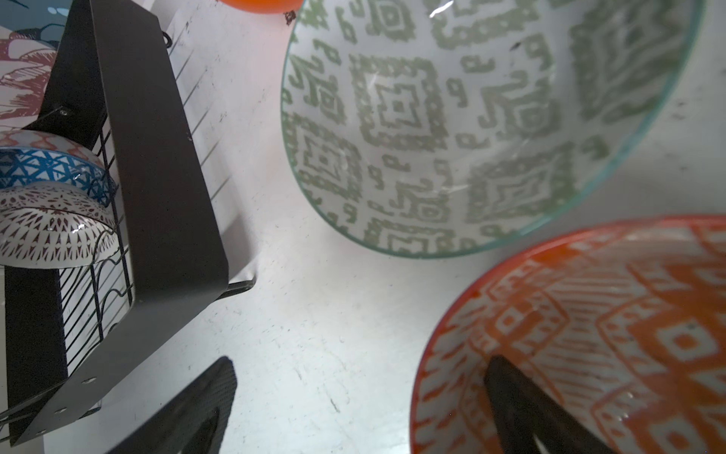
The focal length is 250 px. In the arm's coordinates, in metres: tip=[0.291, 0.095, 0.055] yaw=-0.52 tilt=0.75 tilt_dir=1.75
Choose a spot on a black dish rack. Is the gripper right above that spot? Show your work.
Black dish rack: at (117, 71)
Going straight down, the gripper lands at: (408, 333)
Error right in the picture: about -0.189 m
Error up in the picture: about 0.158 m
Picture right, in the arm's axes = (cos(yaw), sin(yaw)) = (cos(-0.52), sin(-0.52)) = (0.868, -0.497)
Picture up, in the arm's axes = (-sin(yaw), cos(yaw)) = (0.497, 0.868)
Move = error right * picture right + error up * picture up = -0.189 * (0.868, -0.497) + 0.158 * (0.497, 0.868) = (-0.086, 0.231) m
Goal = tip + move = (0.291, 0.095) + (-0.086, 0.231) = (0.205, 0.326) m
Length of the move = sqrt((-0.086)^2 + 0.231^2) = 0.246 m
Lined up (within 0.02 m)? 0.246 >= 0.02, so no
